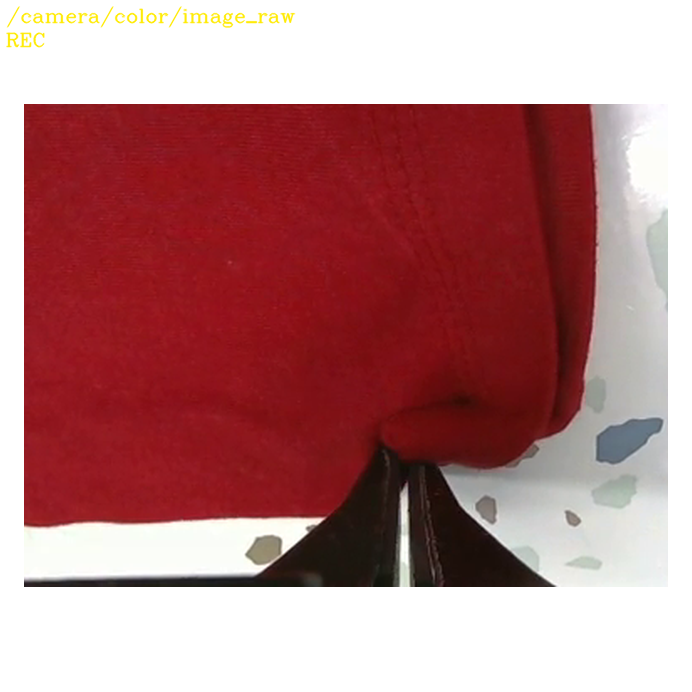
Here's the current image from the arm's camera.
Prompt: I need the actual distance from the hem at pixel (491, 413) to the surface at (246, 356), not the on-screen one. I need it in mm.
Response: It comes to 54 mm.

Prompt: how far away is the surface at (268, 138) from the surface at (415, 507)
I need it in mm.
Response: Around 70 mm.

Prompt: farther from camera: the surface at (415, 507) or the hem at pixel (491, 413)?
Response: I'd go with the hem at pixel (491, 413).

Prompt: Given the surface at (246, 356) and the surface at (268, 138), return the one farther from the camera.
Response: The farther one is the surface at (246, 356).

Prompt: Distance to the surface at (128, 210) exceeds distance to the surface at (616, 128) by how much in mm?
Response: My estimate is 29 mm.

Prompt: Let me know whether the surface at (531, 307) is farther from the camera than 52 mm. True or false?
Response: True

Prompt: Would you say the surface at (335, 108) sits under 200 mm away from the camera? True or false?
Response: True

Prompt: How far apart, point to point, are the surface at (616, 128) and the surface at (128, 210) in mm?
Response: Straight line: 93 mm.

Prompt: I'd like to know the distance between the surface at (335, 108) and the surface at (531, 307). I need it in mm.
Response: approx 49 mm

